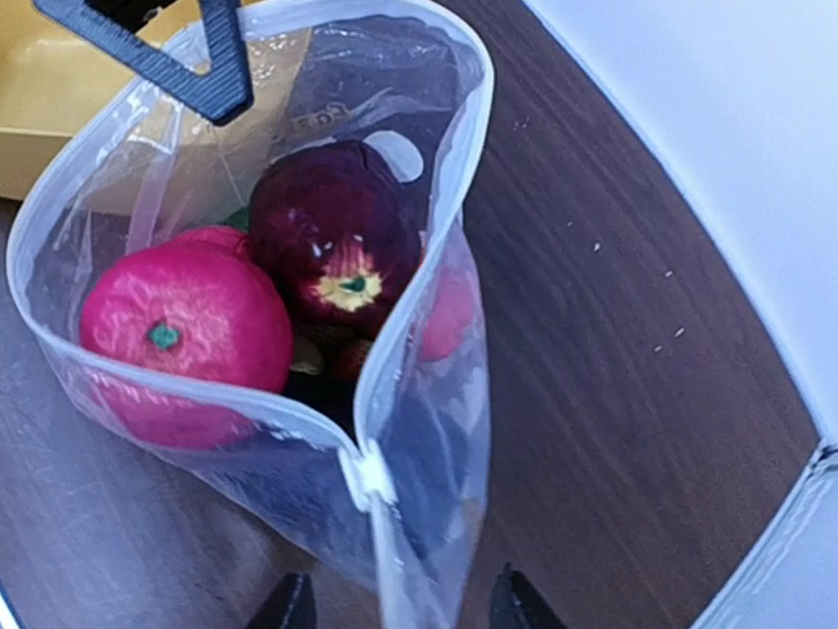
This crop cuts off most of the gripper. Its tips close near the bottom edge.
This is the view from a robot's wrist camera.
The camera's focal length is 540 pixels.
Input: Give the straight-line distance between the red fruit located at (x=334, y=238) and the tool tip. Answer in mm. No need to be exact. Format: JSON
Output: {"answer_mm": 121}
